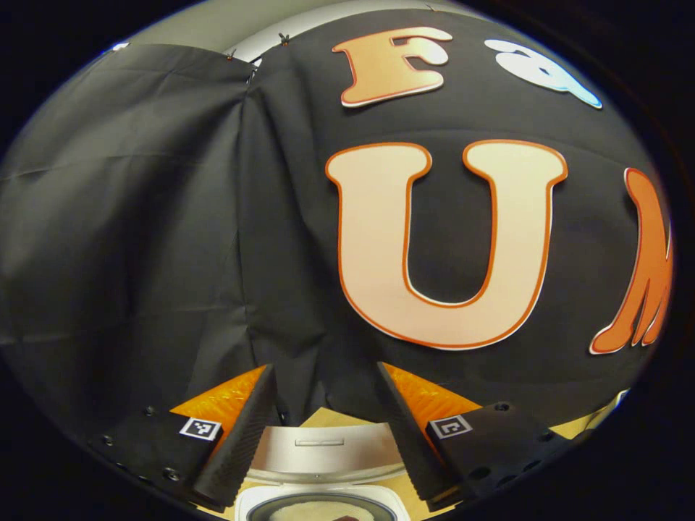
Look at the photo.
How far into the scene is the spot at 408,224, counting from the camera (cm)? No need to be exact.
31 cm
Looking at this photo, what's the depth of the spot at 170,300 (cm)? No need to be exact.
39 cm
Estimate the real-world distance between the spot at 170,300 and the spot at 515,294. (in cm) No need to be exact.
62 cm
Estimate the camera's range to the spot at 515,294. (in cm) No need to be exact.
23 cm
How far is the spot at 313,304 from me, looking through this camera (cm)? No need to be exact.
47 cm
